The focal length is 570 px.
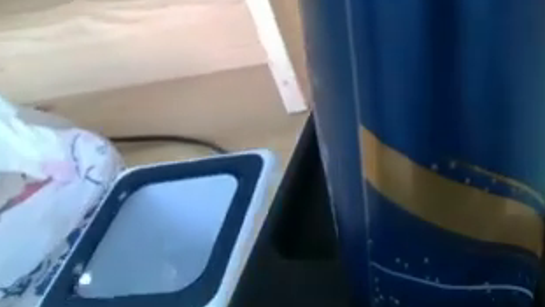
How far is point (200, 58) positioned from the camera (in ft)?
1.81

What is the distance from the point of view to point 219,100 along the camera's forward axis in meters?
0.49

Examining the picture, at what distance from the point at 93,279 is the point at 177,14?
1.148ft

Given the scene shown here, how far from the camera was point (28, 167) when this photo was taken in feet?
1.53

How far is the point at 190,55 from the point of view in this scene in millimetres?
555

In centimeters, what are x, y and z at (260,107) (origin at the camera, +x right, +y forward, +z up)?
(-0.8, 44.8, 3.5)

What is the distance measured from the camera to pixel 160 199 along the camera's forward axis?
9.83 inches

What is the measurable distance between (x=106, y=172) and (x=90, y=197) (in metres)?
0.03

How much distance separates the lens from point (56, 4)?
0.57m

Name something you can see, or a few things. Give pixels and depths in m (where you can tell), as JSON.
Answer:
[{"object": "scanner", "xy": [153, 258], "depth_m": 0.218}, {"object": "blue tube", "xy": [442, 57]}]

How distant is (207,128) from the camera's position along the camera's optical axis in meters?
0.45

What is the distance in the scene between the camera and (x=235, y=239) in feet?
0.69

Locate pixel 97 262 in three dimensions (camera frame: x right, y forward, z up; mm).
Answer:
(-63, 232, -40)
